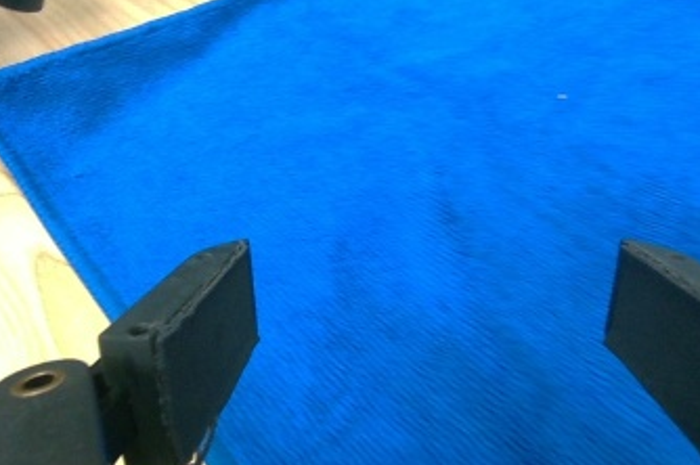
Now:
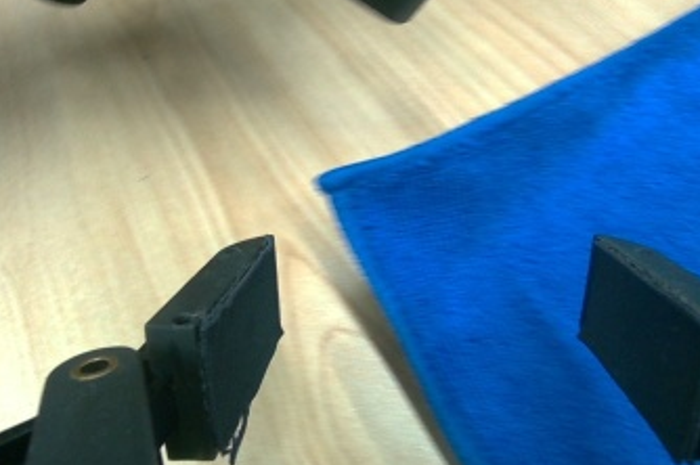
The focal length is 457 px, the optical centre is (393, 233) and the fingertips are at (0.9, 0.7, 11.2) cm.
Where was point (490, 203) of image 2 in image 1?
[102, 100]
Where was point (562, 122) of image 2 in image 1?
[161, 47]
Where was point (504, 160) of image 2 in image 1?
[111, 71]
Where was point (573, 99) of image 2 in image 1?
[166, 31]
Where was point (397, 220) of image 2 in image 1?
[17, 113]
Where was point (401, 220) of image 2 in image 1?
[21, 113]
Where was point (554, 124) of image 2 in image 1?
[153, 48]
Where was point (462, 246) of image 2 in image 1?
[80, 128]
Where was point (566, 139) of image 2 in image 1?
[172, 59]
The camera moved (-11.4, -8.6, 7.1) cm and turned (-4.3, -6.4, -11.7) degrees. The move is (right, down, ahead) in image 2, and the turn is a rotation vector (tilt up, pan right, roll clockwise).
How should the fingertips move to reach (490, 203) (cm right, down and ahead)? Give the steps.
Match in image 1: (102, 100)
Lens distortion: small
Without the rotation = (102, 100) rotated by (4.3, 6.4, 11.7) degrees = (196, 21)
Shift in x = 196 − 490 = -294 px
Pixels from centre = 196 − 393 = -197 px
Depth = (focal length × move right − pixels from centre × move ahead) / shift = (457 × (-11.4) − (-197) × 7.1) / (-294) = (-5209.8 − (-1398.7)) / (-294) = -3811.1 / (-294) = 13.0 cm
Right of the camera = (x − centre x) × depth / focal length = (490 − 393) × 13.0 / 457 = 2.8 cm
Down from the camera = (y − centre y) × depth / focal length = (203 − 233) × 13.0 / 457 = -0.9 cm
Offset = (right, down, depth) − fingertips = (2.8, -0.9, 13.0) − (0.9, 0.7, 11.2) = (1.9, -1.6, 1.8) cm
Between the fingers? no
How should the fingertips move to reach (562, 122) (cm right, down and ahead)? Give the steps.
Match in image 1: (161, 47)
Lens distortion: small
Without the rotation = (161, 47) rotated by (4.3, 6.4, 11.7) degrees = (259, -23)
Shift in x = 259 − 562 = -303 px
Pixels from centre = 259 − 393 = -134 px
Depth = (focal length × move right − pixels from centre × move ahead) / shift = (457 × (-11.4) − (-134) × 7.1) / (-303) = (-5209.8 − (-951.4)) / (-303) = -4258.4 / (-303) = 14.1 cm
Right of the camera = (x − centre x) × depth / focal length = (562 − 393) × 14.1 / 457 = 5.2 cm
Down from the camera = (y − centre y) × depth / focal length = (122 − 233) × 14.1 / 457 = -3.4 cm
Offset = (right, down, depth) − fingertips = (5.2, -3.4, 14.1) − (0.9, 0.7, 11.2) = (4.3, -4.1, 2.9) cm
Between the fingers? no
